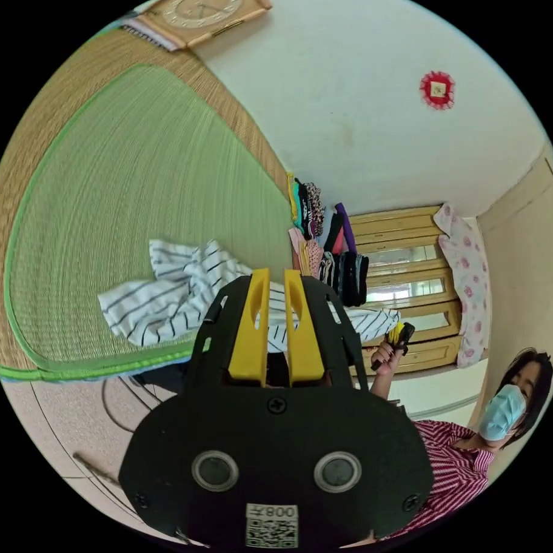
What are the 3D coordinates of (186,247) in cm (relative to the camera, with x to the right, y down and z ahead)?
(-18.1, -5.9, 31.4)

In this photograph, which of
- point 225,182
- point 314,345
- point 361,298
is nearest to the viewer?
point 314,345

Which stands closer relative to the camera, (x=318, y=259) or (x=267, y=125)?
(x=267, y=125)

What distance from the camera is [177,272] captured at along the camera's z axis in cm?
28.5

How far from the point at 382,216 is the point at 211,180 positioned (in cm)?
185.2

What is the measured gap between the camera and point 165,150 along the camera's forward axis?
26.1 centimetres

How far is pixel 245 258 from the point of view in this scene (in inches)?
20.43

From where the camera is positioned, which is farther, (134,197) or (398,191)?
(398,191)

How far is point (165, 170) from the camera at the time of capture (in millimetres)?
268

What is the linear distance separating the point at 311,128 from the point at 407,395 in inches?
97.24

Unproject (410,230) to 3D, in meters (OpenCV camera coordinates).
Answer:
(1.436, -0.500, 1.454)

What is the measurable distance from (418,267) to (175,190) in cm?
203.5

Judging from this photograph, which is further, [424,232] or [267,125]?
[424,232]

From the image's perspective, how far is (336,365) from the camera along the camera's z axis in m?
0.06

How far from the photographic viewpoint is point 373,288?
1.66 meters

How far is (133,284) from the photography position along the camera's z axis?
203 millimetres

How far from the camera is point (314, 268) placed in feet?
3.03

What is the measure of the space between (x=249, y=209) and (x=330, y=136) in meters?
0.71

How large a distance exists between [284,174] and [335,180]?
44.9 cm

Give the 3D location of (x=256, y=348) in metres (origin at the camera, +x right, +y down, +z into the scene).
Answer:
(-0.009, 0.032, 0.071)

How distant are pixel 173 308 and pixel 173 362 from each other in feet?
0.38

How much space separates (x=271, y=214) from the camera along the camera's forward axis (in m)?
0.75

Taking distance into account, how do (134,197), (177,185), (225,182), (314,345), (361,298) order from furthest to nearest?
1. (361,298)
2. (225,182)
3. (177,185)
4. (134,197)
5. (314,345)
